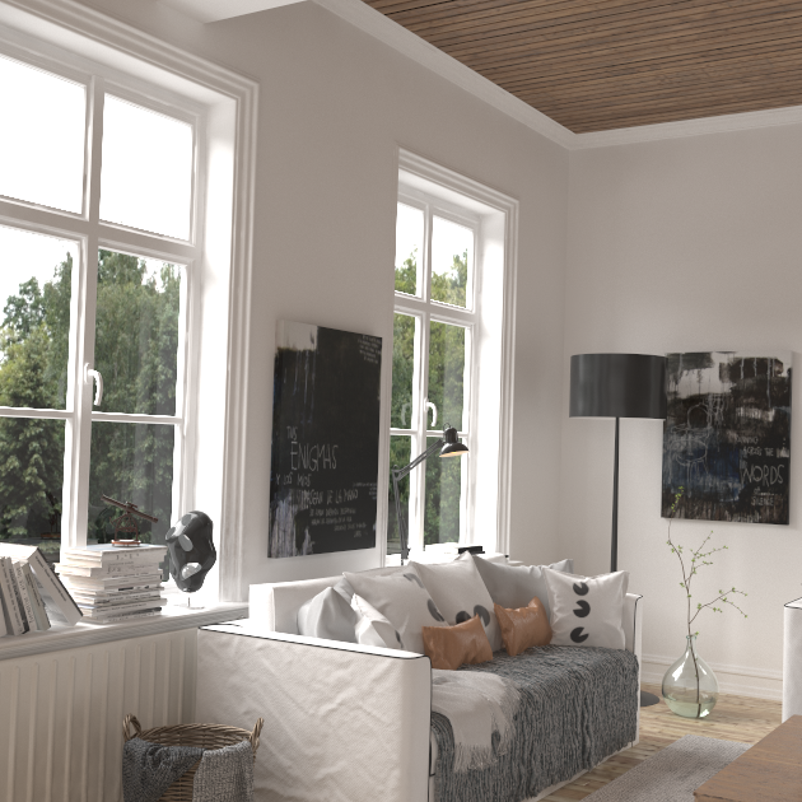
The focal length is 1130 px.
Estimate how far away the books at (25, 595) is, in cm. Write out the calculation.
Edges: (14, 560), (31, 630)
Physical size ≈ 21.5 cm
Size in the image = √((31 − 14)² + (630 − 560)²) = 72 px
Depth = focal length × physical size ÷ size in the image = 1130 × 21.5 ÷ 72 = 337.4 cm
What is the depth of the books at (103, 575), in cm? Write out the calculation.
Edges: (57, 571), (162, 575)
Physical size ≈ 34.9 cm
Size in the image = √((162 − 57)² + (575 − 571)²) = 105 px
Depth = focal length × physical size ÷ size in the image = 1130 × 34.9 ÷ 105 = 375.6 cm
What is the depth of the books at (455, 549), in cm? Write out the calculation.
Edges: (425, 548), (483, 548)
Physical size ≈ 29.2 cm
Size in the image = 483 − 425 = 58 px
Depth = focal length × physical size ÷ size in the image = 1130 × 29.2 ÷ 58 = 568.9 cm
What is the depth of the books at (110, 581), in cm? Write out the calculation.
Edges: (64, 582), (161, 580)
Physical size ≈ 31.9 cm
Size in the image = √((161 − 64)² + (582 − 580)²) = 97 px
Depth = focal length × physical size ÷ size in the image = 1130 × 31.9 ÷ 97 = 371.6 cm
